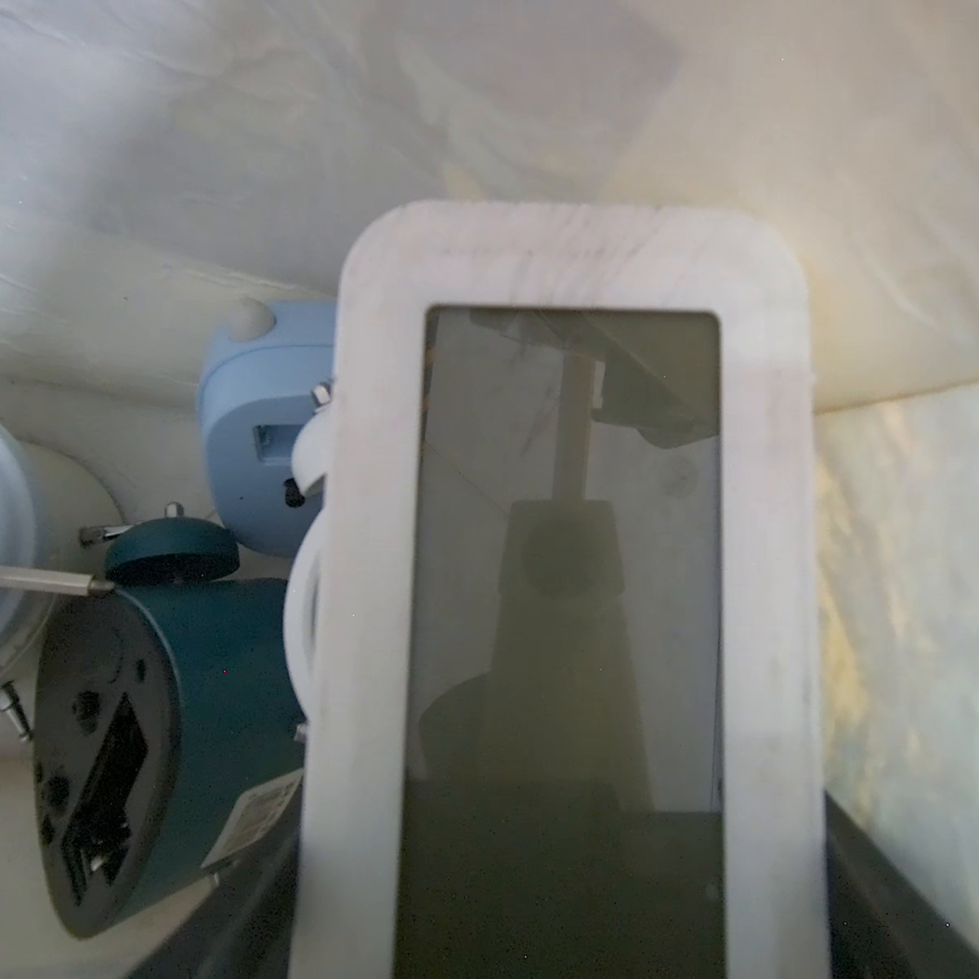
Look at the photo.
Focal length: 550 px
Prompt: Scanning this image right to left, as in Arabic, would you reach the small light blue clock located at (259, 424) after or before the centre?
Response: after

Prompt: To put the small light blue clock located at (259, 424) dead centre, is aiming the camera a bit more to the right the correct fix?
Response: no

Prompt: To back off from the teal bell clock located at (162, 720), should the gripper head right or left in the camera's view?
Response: right

